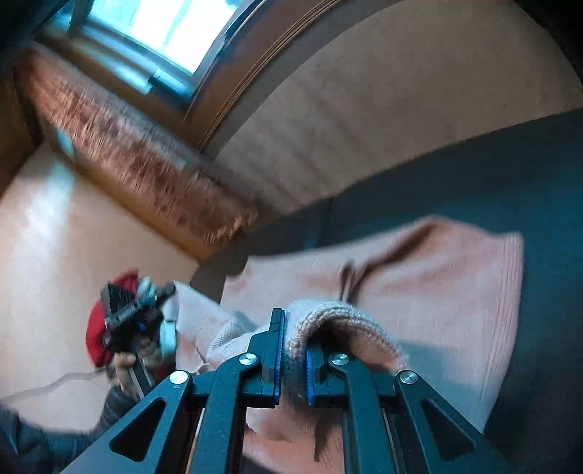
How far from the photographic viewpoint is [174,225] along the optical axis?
2.822 ft

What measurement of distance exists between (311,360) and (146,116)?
0.846 meters

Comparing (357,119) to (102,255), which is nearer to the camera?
(357,119)

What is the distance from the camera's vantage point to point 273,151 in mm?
621

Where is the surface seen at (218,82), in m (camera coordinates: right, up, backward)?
(-0.196, 0.465, -0.451)

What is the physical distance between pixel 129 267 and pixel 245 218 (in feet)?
4.373

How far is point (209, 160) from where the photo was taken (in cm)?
69.1

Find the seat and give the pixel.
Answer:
(510,175)

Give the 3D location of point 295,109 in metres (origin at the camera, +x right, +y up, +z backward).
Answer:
(0.012, 0.369, -0.489)

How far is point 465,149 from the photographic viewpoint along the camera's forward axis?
24.3cm

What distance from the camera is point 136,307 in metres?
0.308

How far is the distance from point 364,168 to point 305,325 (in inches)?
22.87

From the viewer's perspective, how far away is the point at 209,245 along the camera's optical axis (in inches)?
36.63

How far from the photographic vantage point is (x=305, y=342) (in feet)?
0.300

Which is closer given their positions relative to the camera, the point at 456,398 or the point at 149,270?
the point at 456,398

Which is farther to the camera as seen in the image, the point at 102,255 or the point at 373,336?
the point at 102,255

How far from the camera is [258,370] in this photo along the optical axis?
0.076 metres

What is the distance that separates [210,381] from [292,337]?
0.132 ft
